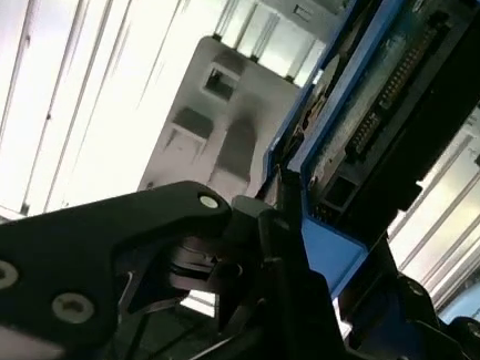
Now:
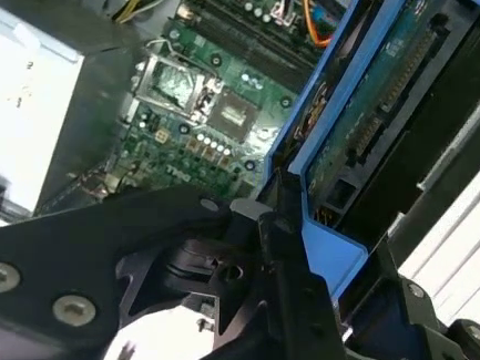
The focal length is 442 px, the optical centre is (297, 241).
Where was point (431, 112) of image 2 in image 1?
moved
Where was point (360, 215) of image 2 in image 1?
moved
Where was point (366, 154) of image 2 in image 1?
moved
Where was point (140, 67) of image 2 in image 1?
out of view
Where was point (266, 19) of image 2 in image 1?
out of view
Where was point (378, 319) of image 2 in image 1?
on the gripper
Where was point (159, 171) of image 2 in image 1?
hidden
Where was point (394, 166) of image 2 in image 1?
moved
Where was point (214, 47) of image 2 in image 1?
out of view
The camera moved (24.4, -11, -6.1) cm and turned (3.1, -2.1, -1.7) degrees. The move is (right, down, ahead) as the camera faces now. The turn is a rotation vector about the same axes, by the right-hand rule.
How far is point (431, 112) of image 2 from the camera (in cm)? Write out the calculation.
In image 1: it moved, so can't triangulate
Depth ≈ 11.6 cm
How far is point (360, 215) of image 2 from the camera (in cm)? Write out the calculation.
In image 1: it moved, so can't triangulate
Depth ≈ 13.0 cm
